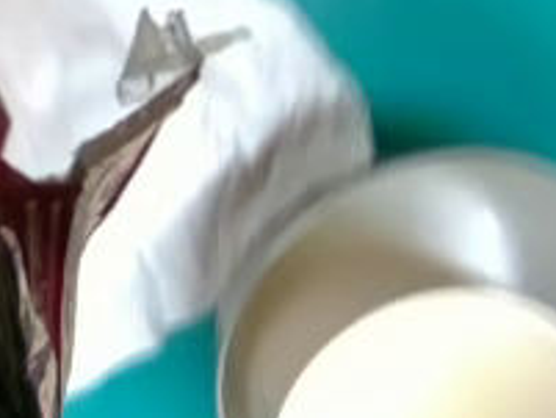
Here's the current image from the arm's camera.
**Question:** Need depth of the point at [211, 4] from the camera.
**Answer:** Roughly 254 mm.

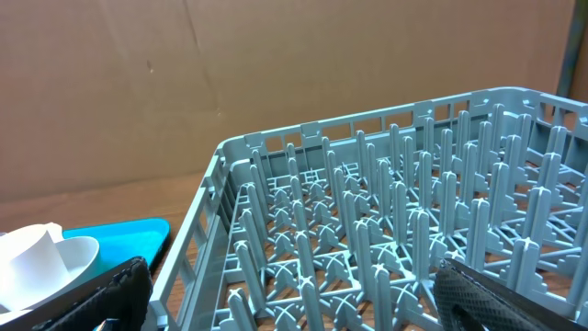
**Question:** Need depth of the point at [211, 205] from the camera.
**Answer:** Roughly 349 mm.

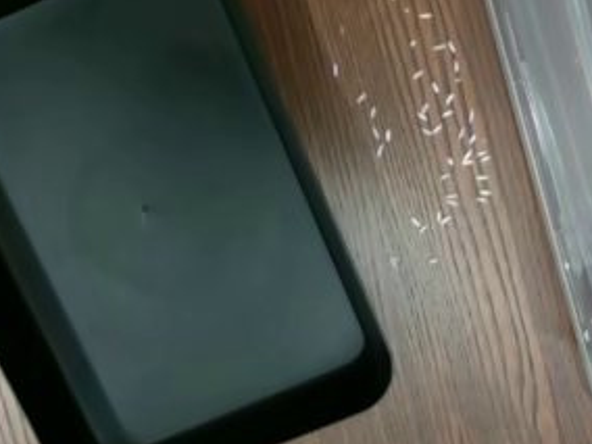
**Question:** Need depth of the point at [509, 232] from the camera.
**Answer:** Roughly 377 mm.

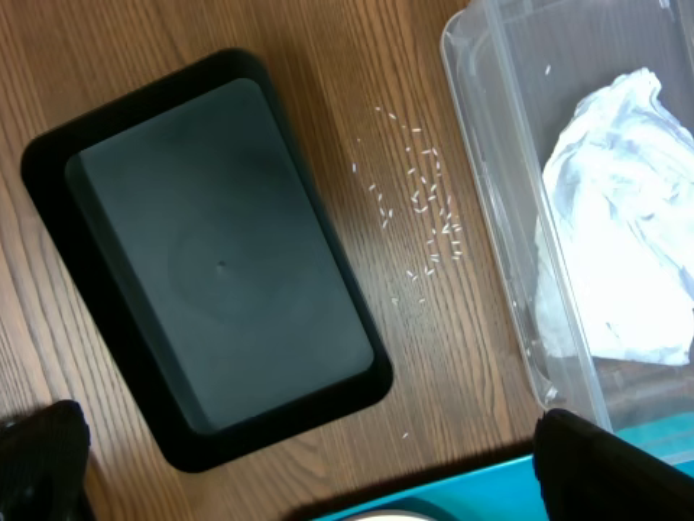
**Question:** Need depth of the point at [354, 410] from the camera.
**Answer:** Roughly 376 mm.

